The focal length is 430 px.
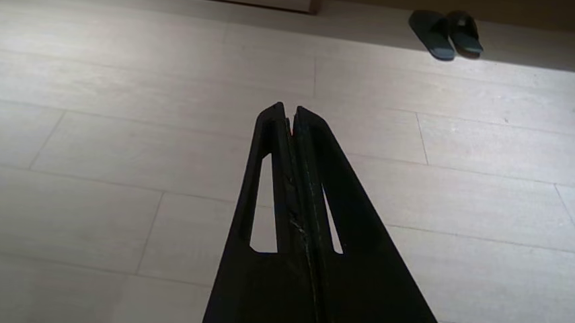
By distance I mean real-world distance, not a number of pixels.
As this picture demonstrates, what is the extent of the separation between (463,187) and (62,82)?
3.377 feet

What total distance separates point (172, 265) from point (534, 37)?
1481 mm

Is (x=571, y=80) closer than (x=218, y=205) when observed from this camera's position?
No

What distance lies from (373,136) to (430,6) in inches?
31.44

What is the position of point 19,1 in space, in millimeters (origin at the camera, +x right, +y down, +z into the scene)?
(-853, -509, 1295)

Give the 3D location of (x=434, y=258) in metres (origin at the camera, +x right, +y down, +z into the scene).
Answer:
(0.293, 0.192, 0.903)

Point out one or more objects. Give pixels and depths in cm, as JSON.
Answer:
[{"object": "slippers", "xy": [445, 32], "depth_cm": 148.7}]

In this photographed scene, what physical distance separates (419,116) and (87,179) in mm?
853

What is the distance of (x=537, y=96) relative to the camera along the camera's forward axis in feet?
4.390

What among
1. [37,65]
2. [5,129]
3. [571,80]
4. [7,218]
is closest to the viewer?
[7,218]

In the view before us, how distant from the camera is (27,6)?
128.5 centimetres

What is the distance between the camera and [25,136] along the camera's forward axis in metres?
0.946

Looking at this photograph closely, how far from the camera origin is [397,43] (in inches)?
56.44

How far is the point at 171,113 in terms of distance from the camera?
3.500ft

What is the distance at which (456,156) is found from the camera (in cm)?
111.5

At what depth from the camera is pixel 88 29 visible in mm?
1250

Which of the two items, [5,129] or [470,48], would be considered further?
[470,48]

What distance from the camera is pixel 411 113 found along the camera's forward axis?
1203mm
